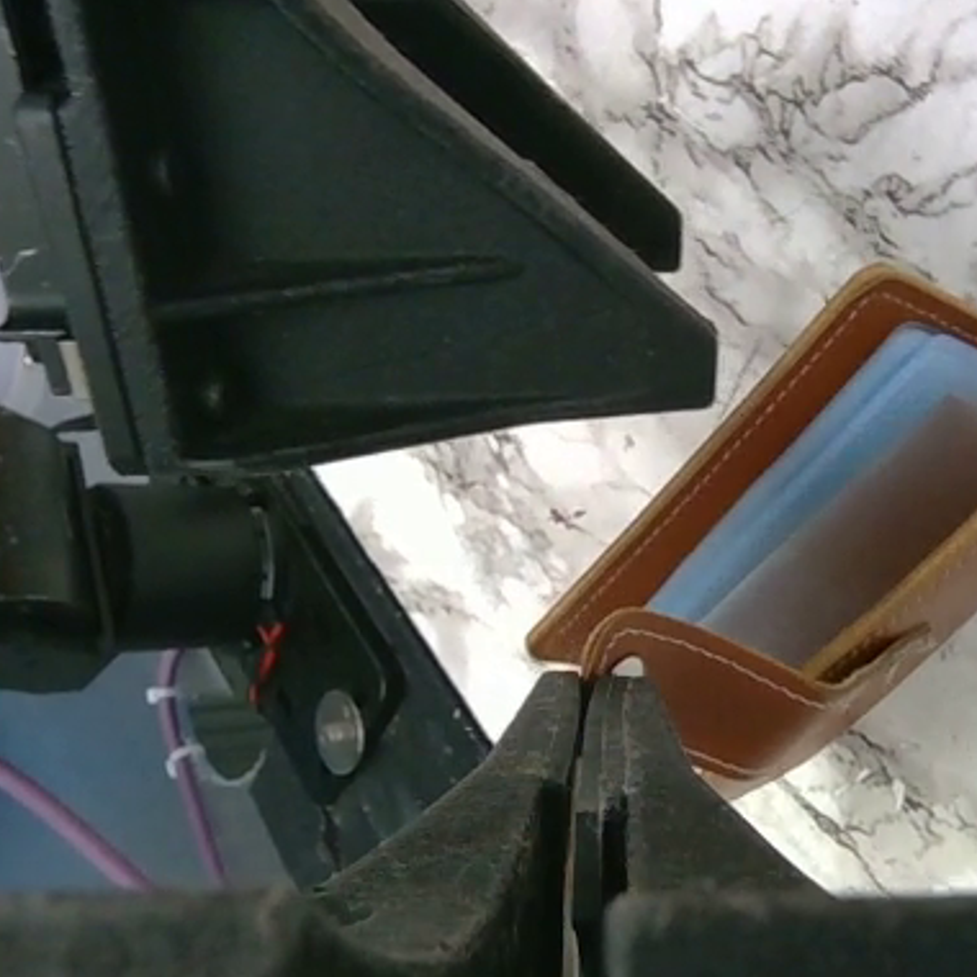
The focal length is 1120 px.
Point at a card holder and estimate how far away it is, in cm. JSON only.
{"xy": [780, 600], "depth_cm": 18.4}
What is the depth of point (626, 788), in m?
0.101
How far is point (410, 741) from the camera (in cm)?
38.4
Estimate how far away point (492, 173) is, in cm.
14.9
